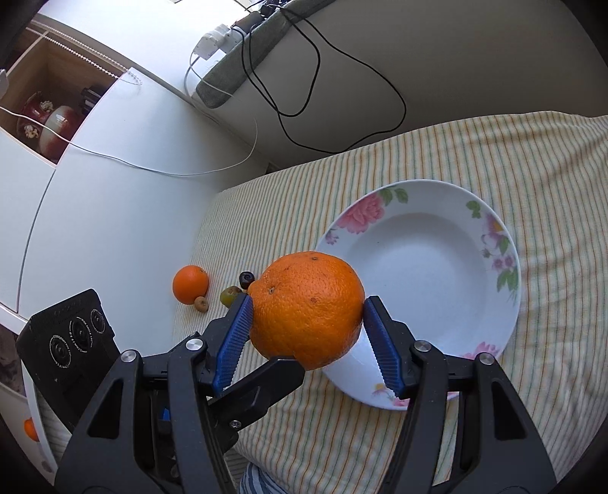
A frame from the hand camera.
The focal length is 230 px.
| viewer distance to the small brown fruit near [201, 304] | 36 centimeters |
| closest between pixel [204, 136] and pixel [498, 241] | Pixel [498, 241] |
| depth reading for pixel [403, 369] | 7 centimeters |
| distance from pixel [150, 307] to the small brown fruit near [201, 304] | 17 centimeters |
| true distance pixel [403, 369] to pixel [347, 391] | 10 centimeters |
| 3D distance between pixel [498, 241] and pixel [479, 352] | 7 centimeters |
